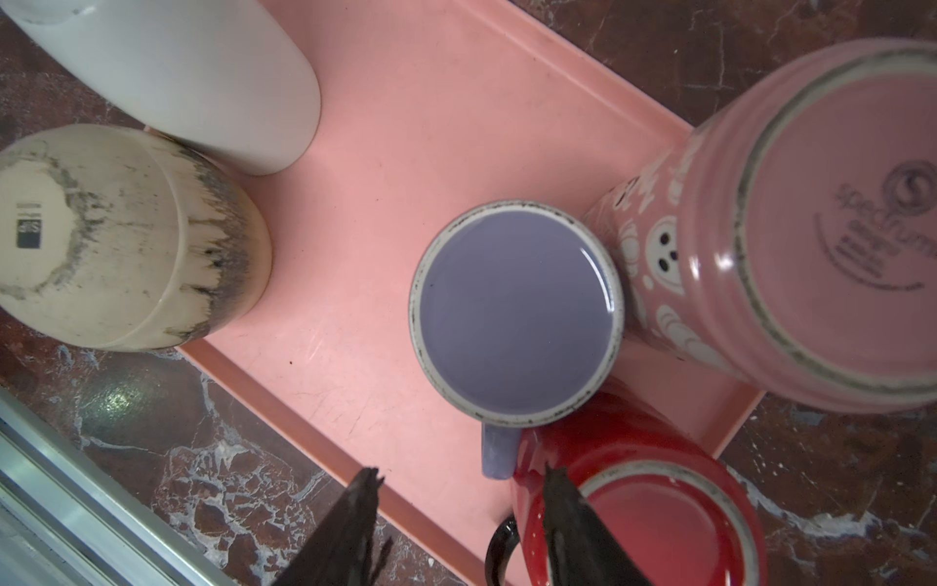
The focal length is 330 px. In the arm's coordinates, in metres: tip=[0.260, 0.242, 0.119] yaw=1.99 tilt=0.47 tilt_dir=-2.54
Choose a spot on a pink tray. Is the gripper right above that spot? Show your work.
Pink tray: at (470, 111)
Going straight down, the gripper lands at: (476, 383)
Offset right in the image ≈ -0.005 m
Offset up in the image ≈ 0.154 m
Image right, in the arm's axes = (cos(yaw), sin(yaw)) = (cos(1.99), sin(1.99)) = (-0.407, 0.913)
Image up, in the arm's axes = (-sin(yaw), cos(yaw)) = (-0.913, -0.407)
Move = offset right × image right + offset up × image up = -0.005 × (-0.407, 0.913) + 0.154 × (-0.913, -0.407) = (-0.139, -0.067) m
Target = tip + move = (0.260, 0.242) + (-0.139, -0.067) = (0.121, 0.175) m
Length of the move = √((-0.139)² + (-0.067)²) = 0.154 m
Lined up (within 0.02 m)? 0.154 ≥ 0.02, so no
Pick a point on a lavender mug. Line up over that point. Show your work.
Lavender mug: at (515, 291)
Going straight down, the gripper lands at: (476, 383)
Offset right in the image ≈ 0.017 m
Offset up in the image ≈ 0.051 m
Image right, in the arm's axes = (cos(yaw), sin(yaw)) = (cos(1.99), sin(1.99)) = (-0.407, 0.913)
Image up, in the arm's axes = (-sin(yaw), cos(yaw)) = (-0.913, -0.407)
Move = offset right × image right + offset up × image up = 0.017 × (-0.407, 0.913) + 0.051 × (-0.913, -0.407) = (-0.053, -0.005) m
Target = tip + move = (0.260, 0.242) + (-0.053, -0.005) = (0.207, 0.237) m
Length of the move = √((-0.053)² + (-0.005)²) = 0.053 m
Lined up to begin with (within 0.02 m)? 0.053 ≥ 0.02, so no
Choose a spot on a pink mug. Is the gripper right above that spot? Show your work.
Pink mug: at (769, 237)
Going straight down, the gripper lands at: (476, 383)
Offset right in the image ≈ 0.075 m
Offset up in the image ≈ 0.064 m
Image right, in the arm's axes = (cos(yaw), sin(yaw)) = (cos(1.99), sin(1.99)) = (-0.407, 0.913)
Image up, in the arm's axes = (-sin(yaw), cos(yaw)) = (-0.913, -0.407)
Move = offset right × image right + offset up × image up = 0.075 × (-0.407, 0.913) + 0.064 × (-0.913, -0.407) = (-0.089, 0.042) m
Target = tip + move = (0.260, 0.242) + (-0.089, 0.042) = (0.171, 0.284) m
Length of the move = √((-0.089)² + 0.042²) = 0.098 m
Lined up (within 0.02 m)? 0.098 ≥ 0.02, so no
